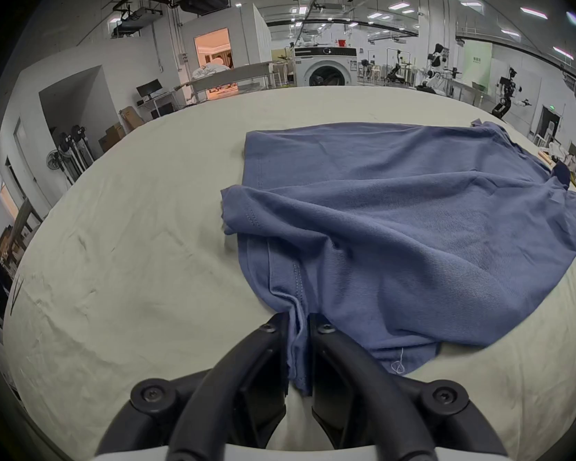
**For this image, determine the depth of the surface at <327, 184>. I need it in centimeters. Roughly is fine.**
Close to 17 centimeters.

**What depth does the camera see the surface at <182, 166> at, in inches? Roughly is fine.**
The camera is 10 inches from the surface at <182, 166>.

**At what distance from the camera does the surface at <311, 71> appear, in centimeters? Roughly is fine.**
141 centimeters, roughly.

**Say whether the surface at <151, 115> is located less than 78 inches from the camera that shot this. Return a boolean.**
False

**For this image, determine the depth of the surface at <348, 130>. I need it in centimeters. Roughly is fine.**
Roughly 24 centimeters from the viewpoint.

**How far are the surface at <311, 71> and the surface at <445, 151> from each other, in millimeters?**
It's about 1821 millimeters.

